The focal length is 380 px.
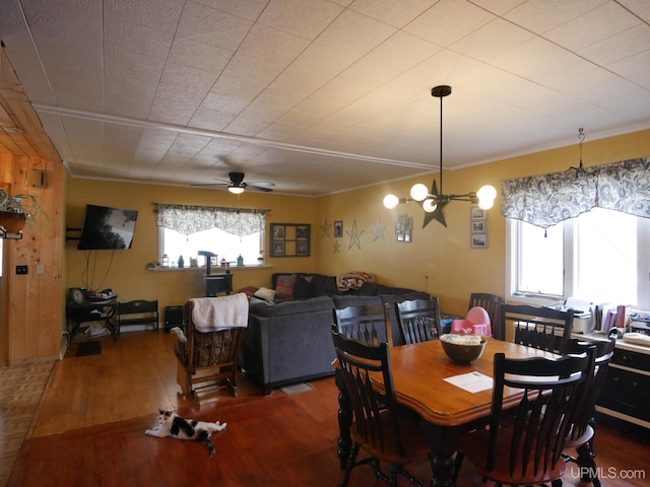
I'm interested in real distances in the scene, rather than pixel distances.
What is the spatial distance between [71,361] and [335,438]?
11.7ft

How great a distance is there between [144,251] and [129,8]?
538cm

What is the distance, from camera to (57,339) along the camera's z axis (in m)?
4.57

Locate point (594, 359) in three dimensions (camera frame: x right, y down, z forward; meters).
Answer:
(1.17, 0.50, 1.65)

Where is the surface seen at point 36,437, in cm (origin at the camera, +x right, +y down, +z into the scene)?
(-211, 142, 278)

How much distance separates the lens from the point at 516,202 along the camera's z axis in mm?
4156

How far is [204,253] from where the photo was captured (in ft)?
21.6

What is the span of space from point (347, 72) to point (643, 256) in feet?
9.83

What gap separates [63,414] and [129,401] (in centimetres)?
50

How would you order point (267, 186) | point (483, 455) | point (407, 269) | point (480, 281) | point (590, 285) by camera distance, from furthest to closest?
point (267, 186) > point (407, 269) > point (480, 281) > point (590, 285) > point (483, 455)

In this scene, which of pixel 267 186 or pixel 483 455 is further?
pixel 267 186

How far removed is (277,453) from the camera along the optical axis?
2648 mm

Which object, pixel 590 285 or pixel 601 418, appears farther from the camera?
pixel 590 285

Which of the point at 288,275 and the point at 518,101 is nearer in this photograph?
the point at 518,101

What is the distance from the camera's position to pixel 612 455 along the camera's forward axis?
2.62 m

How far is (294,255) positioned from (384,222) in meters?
2.44

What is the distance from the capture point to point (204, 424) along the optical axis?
9.47 ft

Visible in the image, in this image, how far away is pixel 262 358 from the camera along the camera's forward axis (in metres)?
3.60

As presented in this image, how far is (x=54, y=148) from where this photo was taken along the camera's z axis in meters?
4.10

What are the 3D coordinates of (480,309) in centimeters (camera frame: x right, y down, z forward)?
(158, 67, 386)

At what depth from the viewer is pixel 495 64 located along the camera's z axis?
87.4 inches

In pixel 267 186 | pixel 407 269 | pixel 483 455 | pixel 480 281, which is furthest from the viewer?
pixel 267 186

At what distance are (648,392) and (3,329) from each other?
625cm
